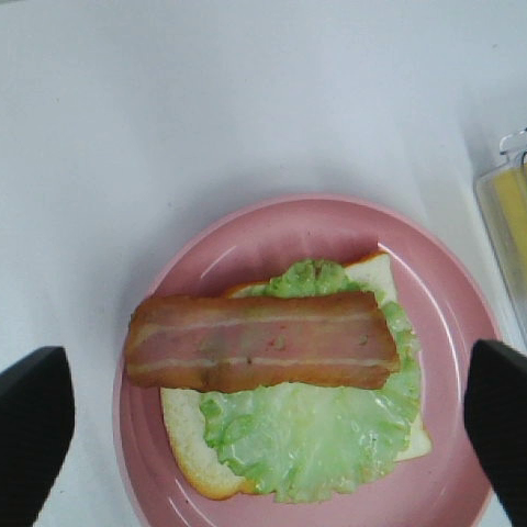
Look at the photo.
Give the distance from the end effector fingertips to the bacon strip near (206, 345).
140 mm
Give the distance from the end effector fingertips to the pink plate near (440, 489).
230 mm
